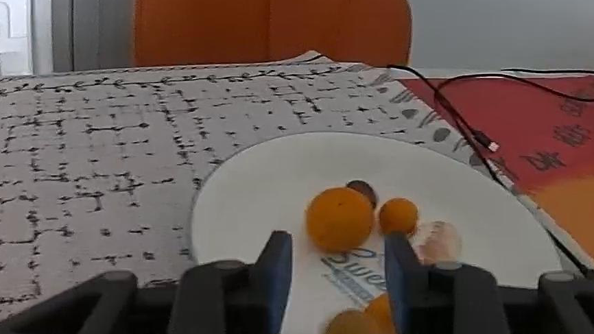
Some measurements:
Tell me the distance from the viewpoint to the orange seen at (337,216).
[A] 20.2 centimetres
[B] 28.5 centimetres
[B] 28.5 centimetres
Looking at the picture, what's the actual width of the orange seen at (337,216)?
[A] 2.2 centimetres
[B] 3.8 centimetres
[B] 3.8 centimetres
